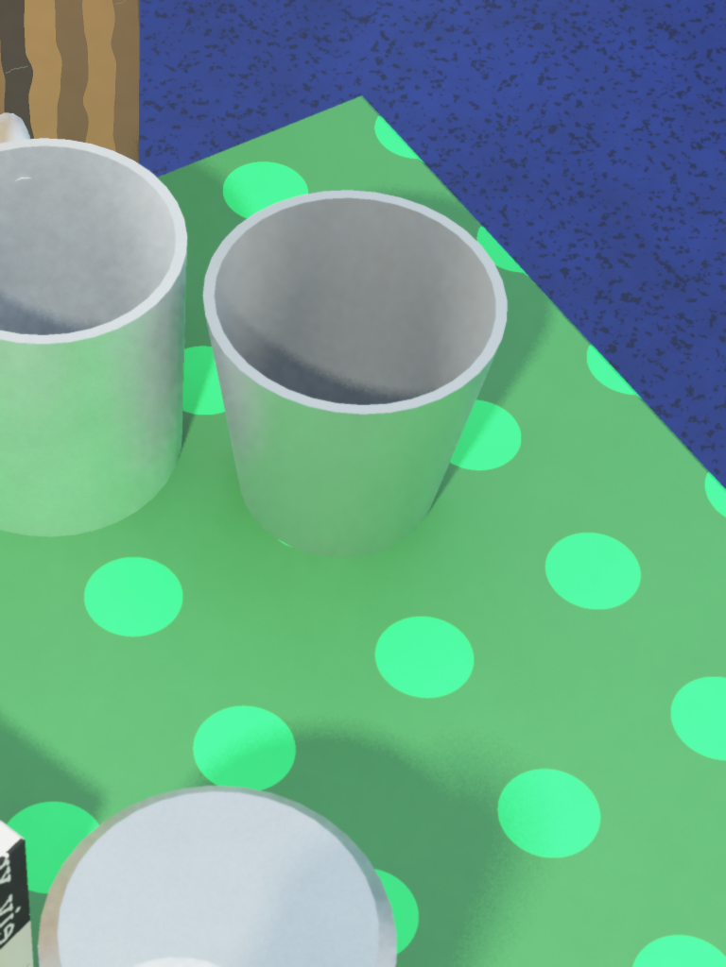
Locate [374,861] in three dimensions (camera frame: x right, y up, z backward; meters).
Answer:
(0.003, -0.099, -0.657)

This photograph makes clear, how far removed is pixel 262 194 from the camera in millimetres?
808

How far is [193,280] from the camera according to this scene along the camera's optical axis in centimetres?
78.2

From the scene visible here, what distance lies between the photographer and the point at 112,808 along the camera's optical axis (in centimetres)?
66.1

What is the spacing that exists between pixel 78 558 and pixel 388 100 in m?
1.461

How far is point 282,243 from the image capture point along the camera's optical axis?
70.2 cm

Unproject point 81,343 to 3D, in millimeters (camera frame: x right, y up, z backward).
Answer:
(-73, 36, -655)

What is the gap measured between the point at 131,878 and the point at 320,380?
0.248 meters

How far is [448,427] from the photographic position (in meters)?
0.676

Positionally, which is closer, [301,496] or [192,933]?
[192,933]

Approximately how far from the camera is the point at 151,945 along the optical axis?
0.514 metres

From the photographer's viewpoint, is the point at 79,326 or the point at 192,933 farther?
the point at 79,326

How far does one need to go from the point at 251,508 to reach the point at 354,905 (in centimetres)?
21.6

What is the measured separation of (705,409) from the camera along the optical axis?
193.5cm

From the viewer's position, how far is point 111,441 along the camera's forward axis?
0.691 m

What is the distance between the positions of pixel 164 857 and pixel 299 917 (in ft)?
0.103

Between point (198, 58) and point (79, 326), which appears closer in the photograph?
point (79, 326)
